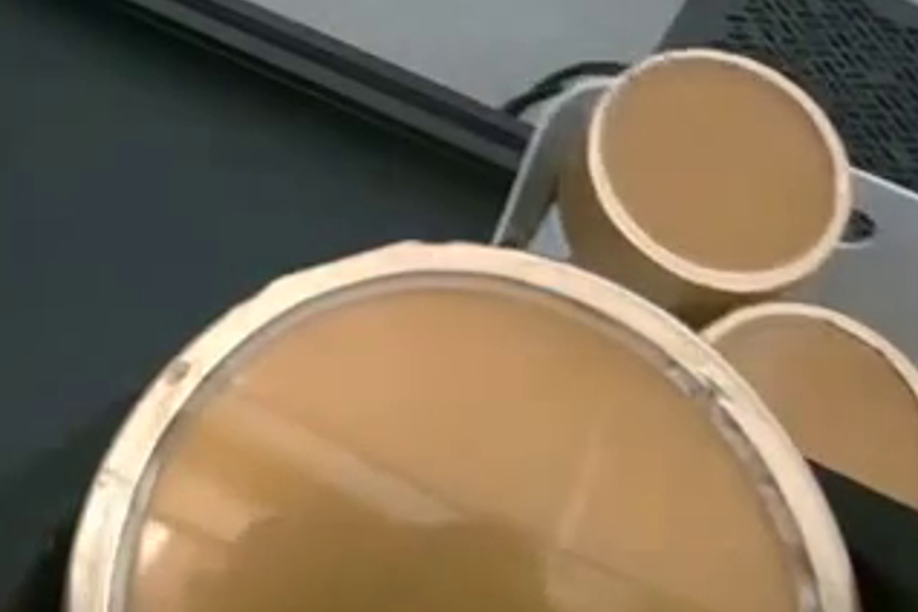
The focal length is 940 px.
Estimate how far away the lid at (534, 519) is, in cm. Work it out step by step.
Real size ≈ 5.7 cm
Endpoints: (85, 519), (829, 519)
Size in the image = 829 - 85 = 744 px
Distance from the camera = focal length * real size / size in the image = 940 * 5.7 / 744 = 7.2 cm
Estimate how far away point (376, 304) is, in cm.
8.0
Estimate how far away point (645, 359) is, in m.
0.078
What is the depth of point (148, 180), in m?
0.322
